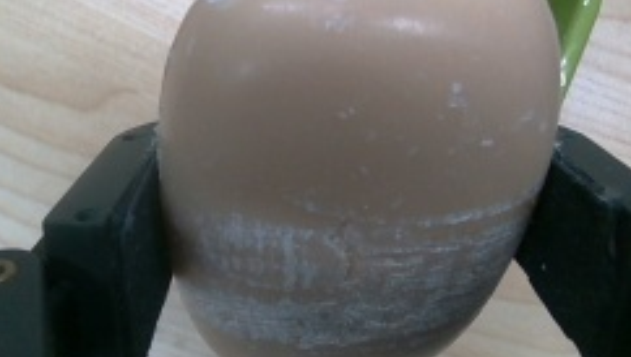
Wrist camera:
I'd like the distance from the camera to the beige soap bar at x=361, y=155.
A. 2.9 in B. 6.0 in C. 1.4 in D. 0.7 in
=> A
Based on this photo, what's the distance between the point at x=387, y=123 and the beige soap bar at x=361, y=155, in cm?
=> 0.5 cm
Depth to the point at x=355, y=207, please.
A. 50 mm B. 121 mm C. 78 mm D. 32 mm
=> C
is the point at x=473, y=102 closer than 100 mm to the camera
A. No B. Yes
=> B
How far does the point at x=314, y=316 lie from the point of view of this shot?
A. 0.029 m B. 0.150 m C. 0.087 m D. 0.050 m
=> C
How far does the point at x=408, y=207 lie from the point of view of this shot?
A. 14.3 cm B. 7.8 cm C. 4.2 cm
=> B
